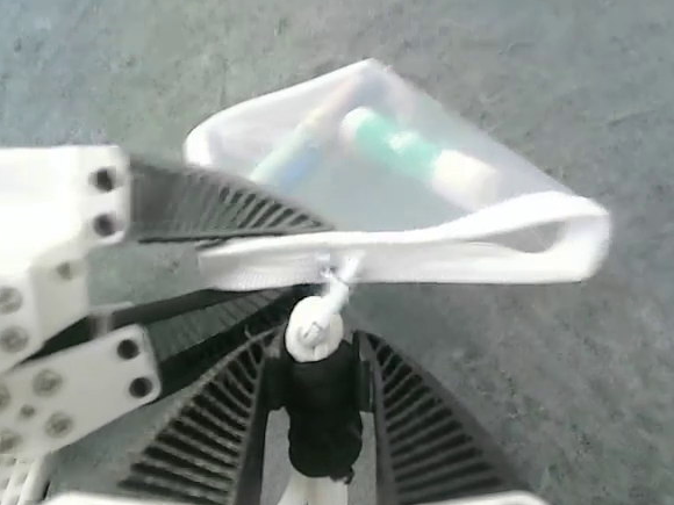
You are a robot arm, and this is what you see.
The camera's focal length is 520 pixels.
Question: dist the surface at (229,30) to the surface at (517,34)? [centimeters] Tell me briefly.
Answer: Roughly 20.1 centimeters.

Question: What's the 3D distance the surface at (421,331) to the surface at (114,60)? [centimeters] Tell me briefly.
Answer: Close to 28.6 centimeters.

Question: Give me the range from the camera to the surface at (603,325). [centimeters] Tell me briefly.
Answer: The surface at (603,325) sits about 29.8 centimeters away.

Question: For the log: distance between the surface at (603,325) and the surface at (379,410)? [centimeters] Tell me briefly.
Answer: Around 24.2 centimeters.

